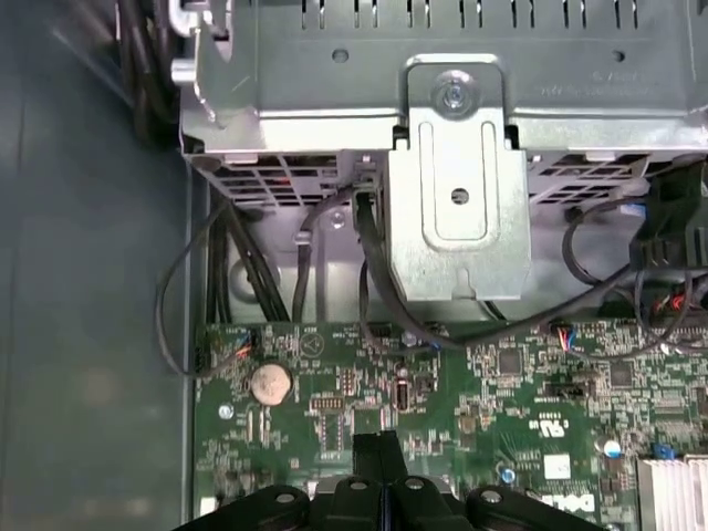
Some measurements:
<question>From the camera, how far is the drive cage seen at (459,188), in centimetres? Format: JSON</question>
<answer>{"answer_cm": 15}</answer>
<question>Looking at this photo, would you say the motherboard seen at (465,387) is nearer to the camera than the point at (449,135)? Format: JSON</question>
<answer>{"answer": false}</answer>
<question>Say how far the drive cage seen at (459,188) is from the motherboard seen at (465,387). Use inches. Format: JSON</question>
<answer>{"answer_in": 5}</answer>
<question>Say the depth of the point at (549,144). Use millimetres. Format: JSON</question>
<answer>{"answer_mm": 155}</answer>
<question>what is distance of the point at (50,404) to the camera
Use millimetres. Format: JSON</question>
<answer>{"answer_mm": 123}</answer>
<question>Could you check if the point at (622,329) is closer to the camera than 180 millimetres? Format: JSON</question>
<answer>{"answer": false}</answer>
